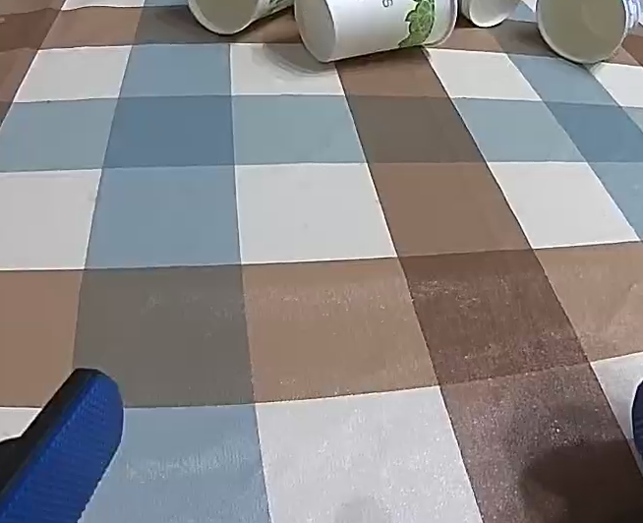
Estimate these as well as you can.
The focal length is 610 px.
range to the point at [321, 368]	20.9 cm
depth reading for the point at [228, 281]	23.2 cm
closer one (the point at [456, 231], the point at [2, 51])	the point at [456, 231]
greater camera distance (the point at [232, 286], the point at [555, 30])	the point at [555, 30]
